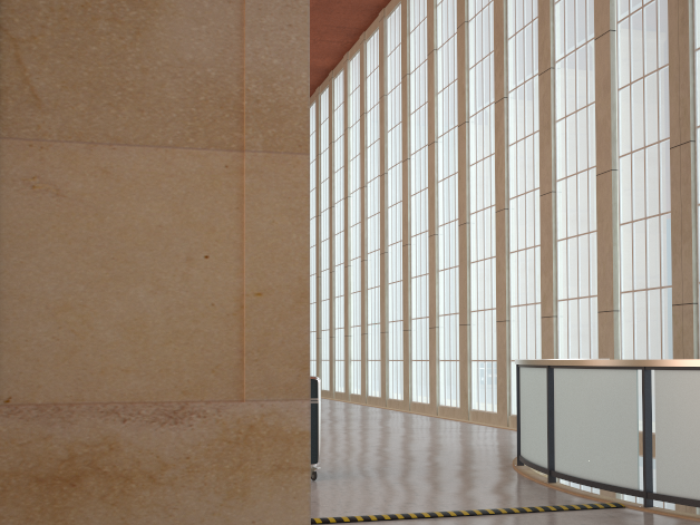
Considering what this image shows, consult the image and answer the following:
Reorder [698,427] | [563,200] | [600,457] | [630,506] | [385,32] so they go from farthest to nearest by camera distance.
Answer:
[385,32]
[563,200]
[600,457]
[630,506]
[698,427]

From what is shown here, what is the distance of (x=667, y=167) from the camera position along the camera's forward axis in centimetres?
2230

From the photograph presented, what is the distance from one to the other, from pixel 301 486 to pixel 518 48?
2455 cm

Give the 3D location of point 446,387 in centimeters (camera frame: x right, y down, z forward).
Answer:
(354, 459, 3591)

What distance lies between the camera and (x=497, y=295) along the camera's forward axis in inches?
1226

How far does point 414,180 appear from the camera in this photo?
132ft

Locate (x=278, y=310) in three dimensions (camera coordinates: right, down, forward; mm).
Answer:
(-596, 401, 8219)

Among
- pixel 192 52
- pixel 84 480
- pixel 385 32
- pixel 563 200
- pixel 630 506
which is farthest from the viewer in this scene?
pixel 385 32

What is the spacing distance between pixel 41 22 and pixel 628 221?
60.2ft

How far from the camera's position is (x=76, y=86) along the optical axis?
8019 millimetres

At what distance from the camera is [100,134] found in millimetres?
8025

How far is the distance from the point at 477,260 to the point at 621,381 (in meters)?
21.4

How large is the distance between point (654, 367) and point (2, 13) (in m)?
7.79

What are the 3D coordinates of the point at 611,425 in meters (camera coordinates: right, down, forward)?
(3.26, 2.03, 12.09)

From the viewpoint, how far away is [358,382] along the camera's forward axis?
157 ft

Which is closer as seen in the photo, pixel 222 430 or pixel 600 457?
pixel 222 430

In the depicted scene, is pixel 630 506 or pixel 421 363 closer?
pixel 630 506

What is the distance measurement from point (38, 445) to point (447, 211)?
96.6 feet

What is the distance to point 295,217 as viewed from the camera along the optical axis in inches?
328

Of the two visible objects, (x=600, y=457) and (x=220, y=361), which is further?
(x=600, y=457)

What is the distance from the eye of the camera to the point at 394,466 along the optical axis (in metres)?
16.2

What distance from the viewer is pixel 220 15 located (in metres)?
8.37

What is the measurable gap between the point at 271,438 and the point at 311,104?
52274mm
